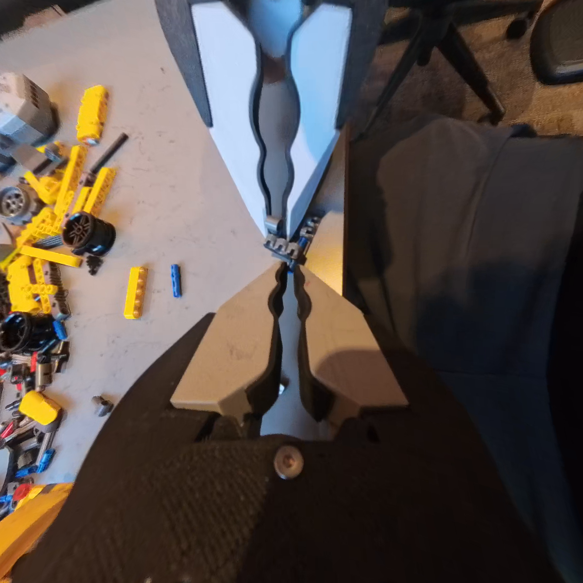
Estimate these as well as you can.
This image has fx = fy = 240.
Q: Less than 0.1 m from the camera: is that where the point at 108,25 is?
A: no
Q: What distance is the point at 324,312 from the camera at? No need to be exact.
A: 0.10 m
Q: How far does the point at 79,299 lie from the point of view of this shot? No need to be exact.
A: 0.20 m
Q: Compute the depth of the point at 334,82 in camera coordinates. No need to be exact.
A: 0.11 m
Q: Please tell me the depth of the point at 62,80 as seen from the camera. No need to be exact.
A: 0.27 m
